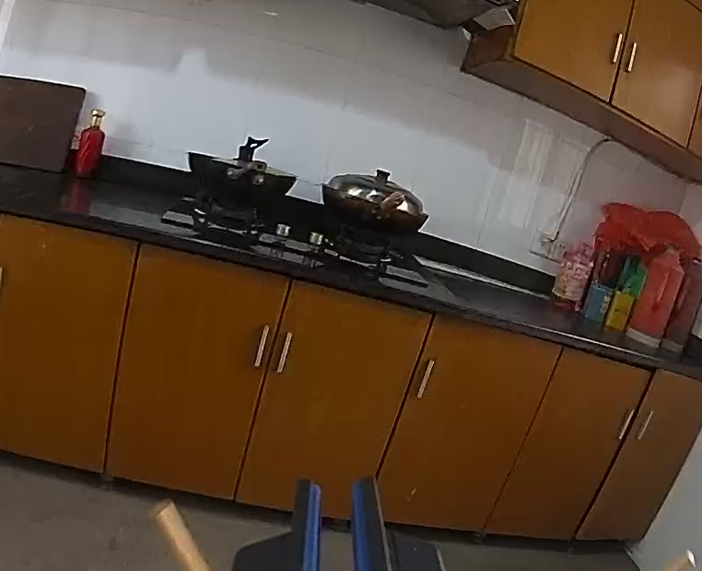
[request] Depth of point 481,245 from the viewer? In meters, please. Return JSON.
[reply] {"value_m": 1.99}
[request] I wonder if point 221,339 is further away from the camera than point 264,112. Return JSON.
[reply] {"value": false}
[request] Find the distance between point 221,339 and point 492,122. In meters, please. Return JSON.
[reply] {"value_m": 1.21}
